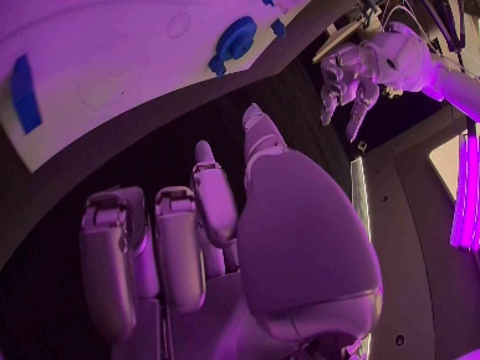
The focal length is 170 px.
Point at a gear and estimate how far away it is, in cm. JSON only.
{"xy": [235, 44], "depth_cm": 18.4}
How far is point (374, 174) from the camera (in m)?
2.128
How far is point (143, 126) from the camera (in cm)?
21.9
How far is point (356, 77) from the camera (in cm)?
22.7
